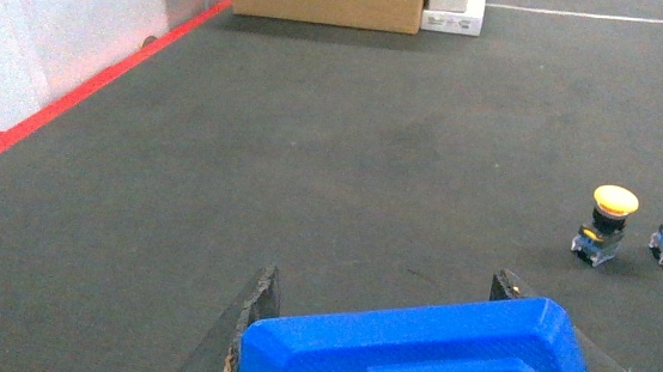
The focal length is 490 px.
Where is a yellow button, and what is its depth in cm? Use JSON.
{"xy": [614, 200], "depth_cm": 45.6}
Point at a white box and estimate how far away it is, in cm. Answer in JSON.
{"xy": [449, 22], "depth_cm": 112.6}
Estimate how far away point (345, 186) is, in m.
0.601
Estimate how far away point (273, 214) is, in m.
0.549
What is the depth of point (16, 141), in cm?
66.7
